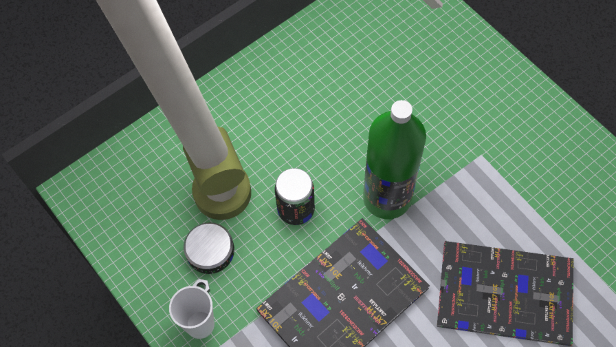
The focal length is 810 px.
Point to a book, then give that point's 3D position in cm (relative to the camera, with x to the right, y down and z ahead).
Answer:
[344,293], at (6.2, 20.2, 135.9)

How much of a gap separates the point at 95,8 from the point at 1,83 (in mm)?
352

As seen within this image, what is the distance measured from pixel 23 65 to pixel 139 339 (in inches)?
35.01

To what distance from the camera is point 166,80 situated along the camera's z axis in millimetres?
1042

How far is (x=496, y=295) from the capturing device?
135.9 centimetres

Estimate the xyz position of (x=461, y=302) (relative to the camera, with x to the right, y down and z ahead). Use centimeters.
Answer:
(25.8, 21.6, 135.6)

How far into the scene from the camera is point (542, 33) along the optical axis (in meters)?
2.321

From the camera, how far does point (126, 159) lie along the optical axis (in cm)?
149.8

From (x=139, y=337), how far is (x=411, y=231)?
85.2 cm

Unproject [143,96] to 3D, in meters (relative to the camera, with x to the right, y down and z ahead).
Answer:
(-0.304, -0.141, 1.491)

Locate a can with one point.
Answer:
(209, 248)

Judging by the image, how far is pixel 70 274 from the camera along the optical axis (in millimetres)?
2035

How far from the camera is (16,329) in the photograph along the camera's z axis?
6.484ft

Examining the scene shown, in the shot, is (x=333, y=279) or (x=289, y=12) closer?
(x=333, y=279)

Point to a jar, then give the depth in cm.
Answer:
[295,196], 134.3 cm

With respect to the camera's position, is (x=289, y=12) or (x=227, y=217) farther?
(x=289, y=12)

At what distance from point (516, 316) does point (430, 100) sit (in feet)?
1.437

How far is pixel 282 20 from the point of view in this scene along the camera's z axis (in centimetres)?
161.8

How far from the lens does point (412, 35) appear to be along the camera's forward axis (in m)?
1.605

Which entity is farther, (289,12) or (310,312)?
(289,12)
